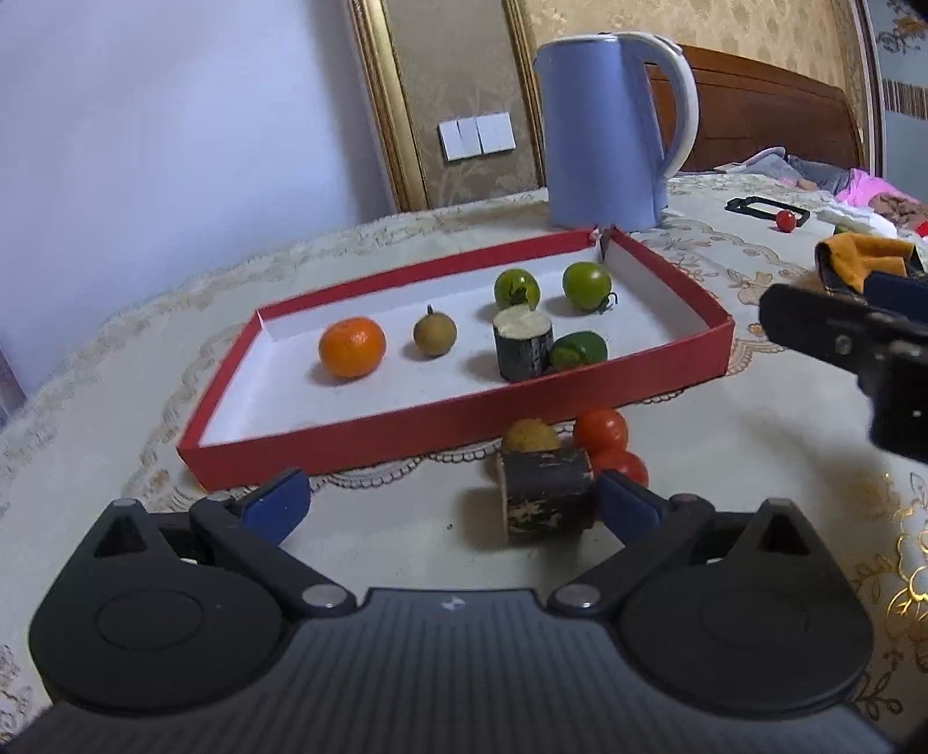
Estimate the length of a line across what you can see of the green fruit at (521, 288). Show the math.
Actual size: about 3.2 cm
Endpoints: (494, 288), (539, 289)
Apparent size = sqrt((539 - 494)^2 + (289 - 288)^2) = 45 px
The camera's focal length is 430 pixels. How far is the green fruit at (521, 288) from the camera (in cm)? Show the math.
Depth = focal length * actual size / apparent size = 430 * 3.2 / 45 = 30.6 cm
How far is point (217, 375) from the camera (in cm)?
26.4
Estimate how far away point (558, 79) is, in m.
0.386
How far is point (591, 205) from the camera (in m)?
0.441
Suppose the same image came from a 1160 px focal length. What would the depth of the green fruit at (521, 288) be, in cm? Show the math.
Depth = focal length * actual size / apparent size = 1160 * 3.2 / 45 = 82.5 cm
